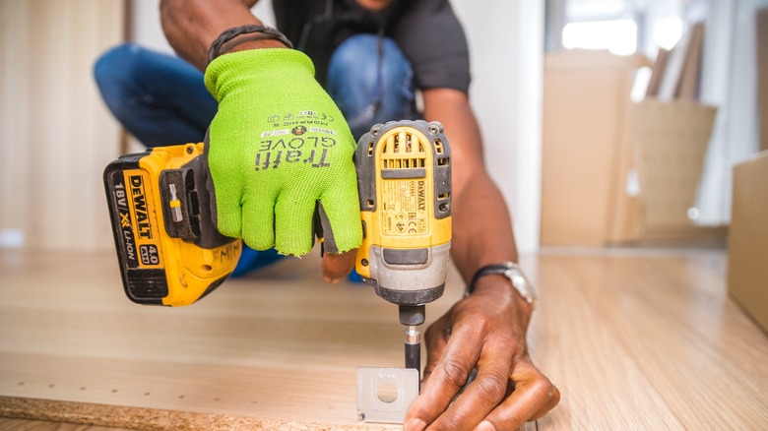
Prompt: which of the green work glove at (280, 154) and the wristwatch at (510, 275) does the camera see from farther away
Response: The wristwatch sits farther back.

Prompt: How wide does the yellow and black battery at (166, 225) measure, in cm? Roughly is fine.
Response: It's about 8 centimeters across.

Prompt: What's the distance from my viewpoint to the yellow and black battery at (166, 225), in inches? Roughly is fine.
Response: 19 inches, roughly.

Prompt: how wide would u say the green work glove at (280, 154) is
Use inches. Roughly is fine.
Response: Maybe 4 inches.

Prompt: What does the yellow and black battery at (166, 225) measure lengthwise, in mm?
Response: 127 millimeters, roughly.

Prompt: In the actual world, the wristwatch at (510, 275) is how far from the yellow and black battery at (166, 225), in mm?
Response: It comes to 307 millimeters.

